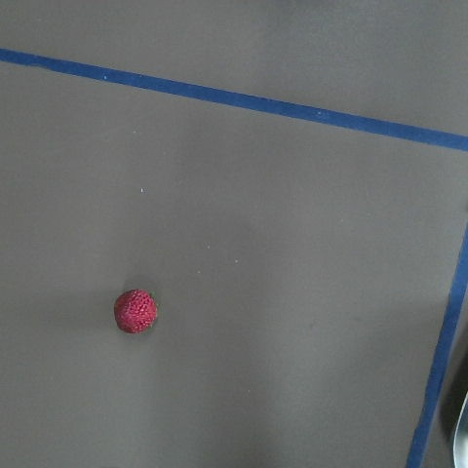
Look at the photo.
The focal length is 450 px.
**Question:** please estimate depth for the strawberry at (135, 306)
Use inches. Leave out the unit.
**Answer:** 12.7

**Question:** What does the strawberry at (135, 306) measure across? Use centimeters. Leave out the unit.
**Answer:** 3.0

